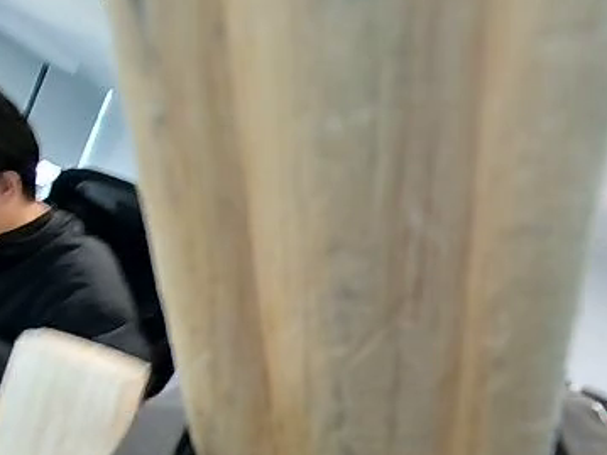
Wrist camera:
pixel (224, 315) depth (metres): 0.060
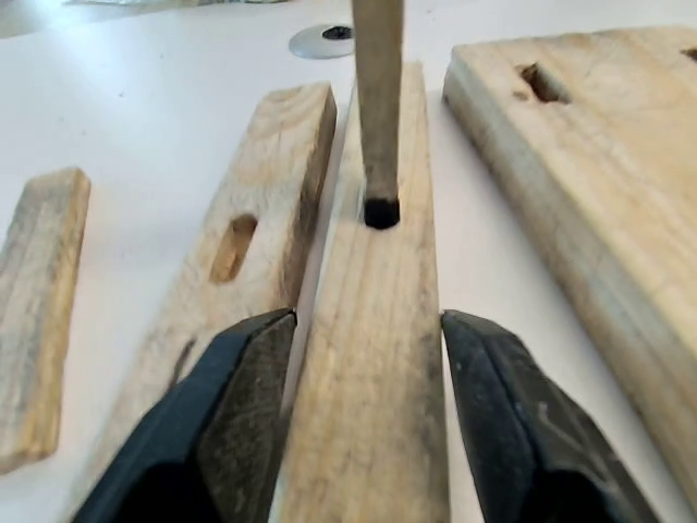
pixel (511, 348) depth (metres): 0.068
